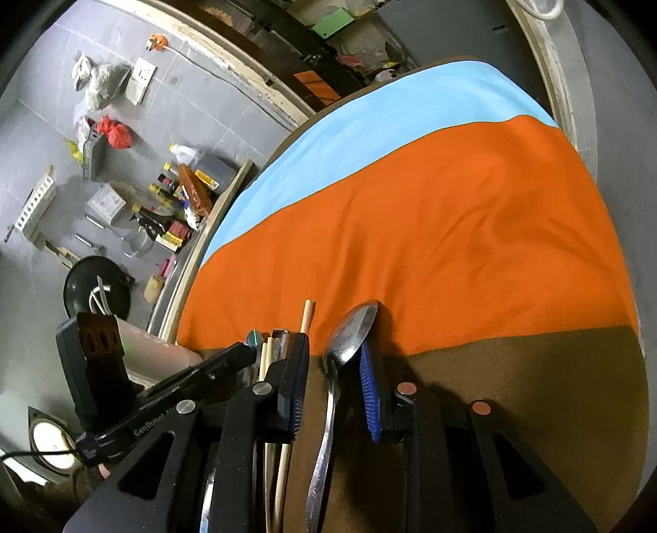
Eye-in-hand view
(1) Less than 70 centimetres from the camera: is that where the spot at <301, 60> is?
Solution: nope
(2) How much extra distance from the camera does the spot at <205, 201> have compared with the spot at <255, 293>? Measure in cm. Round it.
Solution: 50 centimetres
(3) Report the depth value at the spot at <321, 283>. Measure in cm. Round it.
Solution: 17 centimetres
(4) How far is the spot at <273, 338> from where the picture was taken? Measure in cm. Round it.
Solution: 15 centimetres
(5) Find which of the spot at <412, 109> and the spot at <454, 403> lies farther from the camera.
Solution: the spot at <412, 109>
